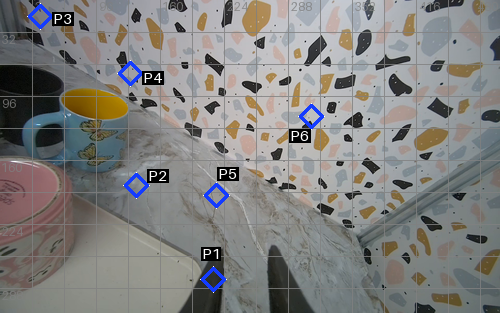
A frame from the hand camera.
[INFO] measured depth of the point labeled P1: 2.7 in
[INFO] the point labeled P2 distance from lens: 13.4 in
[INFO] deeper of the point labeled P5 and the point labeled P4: the point labeled P4
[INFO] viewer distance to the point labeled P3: 18.4 in
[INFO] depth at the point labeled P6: 18.4 in
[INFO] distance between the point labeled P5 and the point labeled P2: 6.5 in
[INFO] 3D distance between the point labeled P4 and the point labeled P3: 10.0 in
